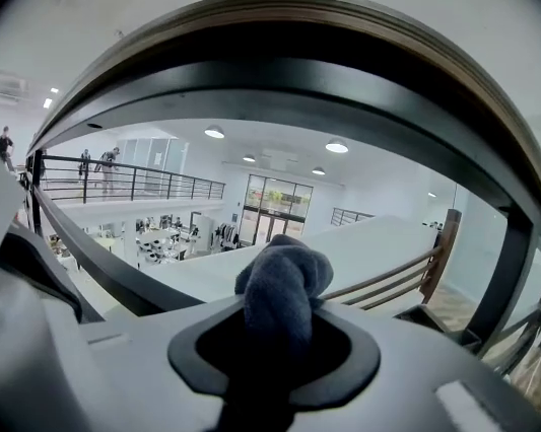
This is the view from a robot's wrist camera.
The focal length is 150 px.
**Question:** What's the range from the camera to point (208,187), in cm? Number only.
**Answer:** 686.8

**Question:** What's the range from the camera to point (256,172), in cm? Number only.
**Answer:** 796.6

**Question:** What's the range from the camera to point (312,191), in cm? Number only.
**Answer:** 747.6

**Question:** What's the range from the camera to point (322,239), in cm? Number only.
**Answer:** 152.0

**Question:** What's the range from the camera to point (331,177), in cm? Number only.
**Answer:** 679.7

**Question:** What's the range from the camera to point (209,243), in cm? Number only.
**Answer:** 822.3

